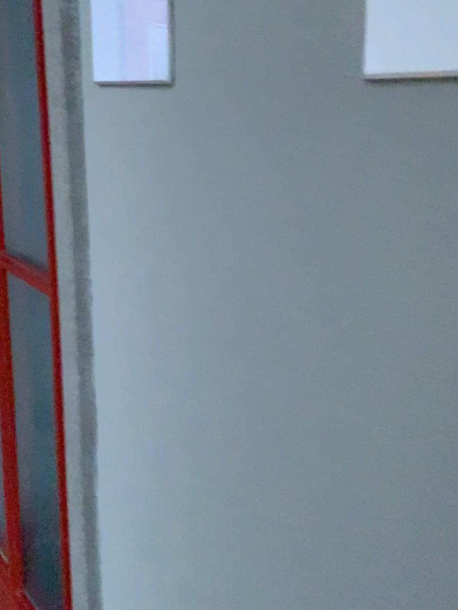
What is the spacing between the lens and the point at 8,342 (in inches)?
76.9

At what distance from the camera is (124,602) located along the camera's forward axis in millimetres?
1232

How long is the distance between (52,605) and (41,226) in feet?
2.86

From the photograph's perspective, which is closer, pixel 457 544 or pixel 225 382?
pixel 457 544

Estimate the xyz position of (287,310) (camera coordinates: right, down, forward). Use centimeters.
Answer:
(6, 0, 77)

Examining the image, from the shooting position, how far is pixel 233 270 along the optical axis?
33.5 inches

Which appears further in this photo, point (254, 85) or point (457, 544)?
point (254, 85)

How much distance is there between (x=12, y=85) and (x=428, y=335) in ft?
6.38

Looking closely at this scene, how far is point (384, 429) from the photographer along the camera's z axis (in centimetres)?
68

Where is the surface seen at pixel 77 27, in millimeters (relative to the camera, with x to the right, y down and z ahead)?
(-216, -395, 1066)

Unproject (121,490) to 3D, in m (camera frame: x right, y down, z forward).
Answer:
(-0.16, 0.28, 1.18)

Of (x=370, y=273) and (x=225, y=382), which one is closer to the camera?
(x=370, y=273)

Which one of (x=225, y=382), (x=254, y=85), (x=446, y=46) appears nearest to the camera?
(x=446, y=46)

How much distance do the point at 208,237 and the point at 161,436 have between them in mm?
318

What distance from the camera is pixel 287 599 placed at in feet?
2.80

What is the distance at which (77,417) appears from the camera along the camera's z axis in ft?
4.09

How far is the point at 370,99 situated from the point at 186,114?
0.30m

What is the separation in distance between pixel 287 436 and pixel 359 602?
167 mm

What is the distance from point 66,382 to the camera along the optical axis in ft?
4.07

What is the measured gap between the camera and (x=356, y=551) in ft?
2.43

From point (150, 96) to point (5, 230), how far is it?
1170 mm

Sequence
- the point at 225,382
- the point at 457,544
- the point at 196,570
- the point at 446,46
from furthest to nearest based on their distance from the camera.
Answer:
the point at 196,570 → the point at 225,382 → the point at 457,544 → the point at 446,46

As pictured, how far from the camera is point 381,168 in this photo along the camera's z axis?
24.9 inches
